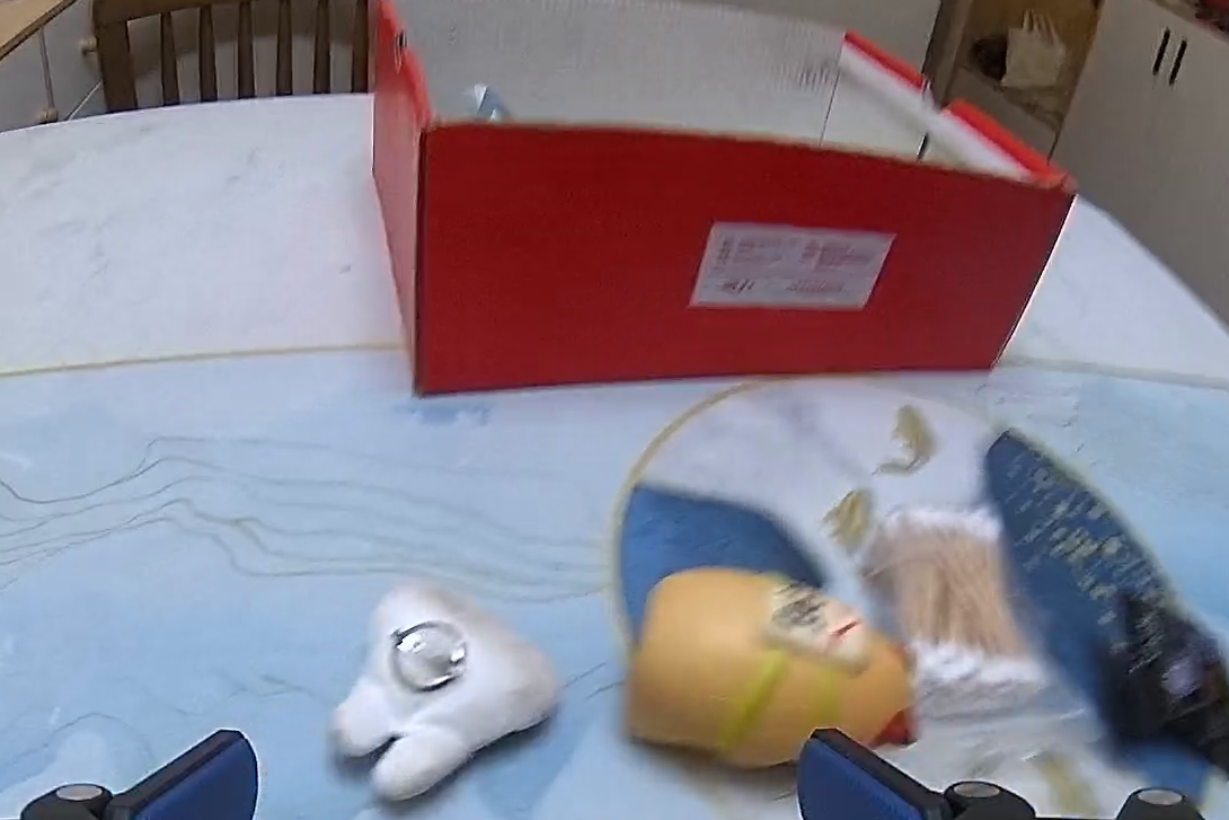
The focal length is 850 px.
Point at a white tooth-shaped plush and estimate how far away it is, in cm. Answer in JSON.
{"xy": [503, 688], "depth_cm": 20.6}
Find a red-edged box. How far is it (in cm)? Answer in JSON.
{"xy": [616, 188], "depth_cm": 25.8}
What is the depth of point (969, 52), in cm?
250.9
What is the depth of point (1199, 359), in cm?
43.5
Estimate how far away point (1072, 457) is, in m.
0.336
